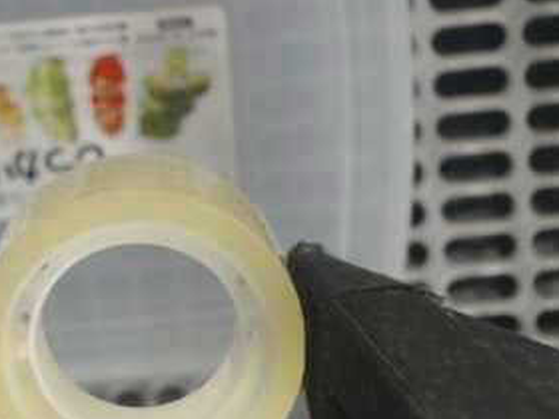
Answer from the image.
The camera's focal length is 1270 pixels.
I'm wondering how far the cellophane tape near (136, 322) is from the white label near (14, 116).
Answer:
0.067 metres
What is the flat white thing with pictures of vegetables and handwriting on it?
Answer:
A printed label or card
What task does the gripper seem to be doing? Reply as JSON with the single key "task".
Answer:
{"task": "handling a roll of clear tape"}
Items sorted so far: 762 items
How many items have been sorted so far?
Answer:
762 items
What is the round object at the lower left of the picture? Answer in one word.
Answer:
Tape
